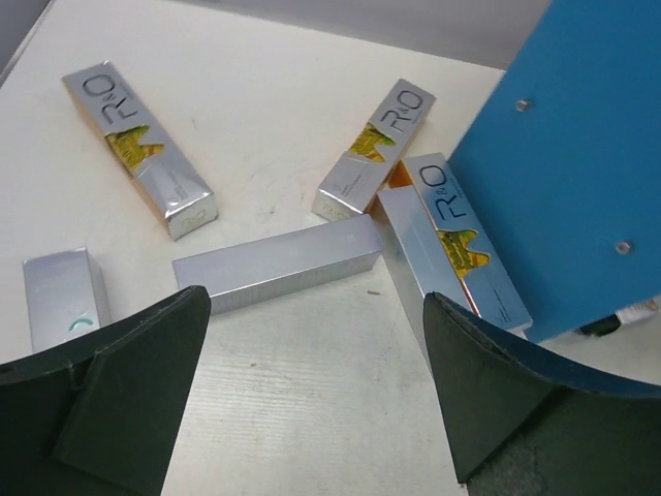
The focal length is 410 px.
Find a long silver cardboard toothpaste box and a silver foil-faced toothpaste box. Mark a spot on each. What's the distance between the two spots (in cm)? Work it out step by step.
Long silver cardboard toothpaste box: at (65, 289), depth ≈ 29.1 cm
Silver foil-faced toothpaste box: at (345, 195), depth ≈ 36.4 cm
Difference in the image plane ≈ 22.0 cm
Depth difference = 36.4 - 29.1 = 7.3 cm
Straight-line distance = sqrt(difference in the image plane^2 + depth difference^2) = sqrt(22.0^2 + 7.3^2) = 23.2 cm
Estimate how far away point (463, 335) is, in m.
0.107
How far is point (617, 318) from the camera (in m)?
0.342
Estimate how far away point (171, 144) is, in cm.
35.7
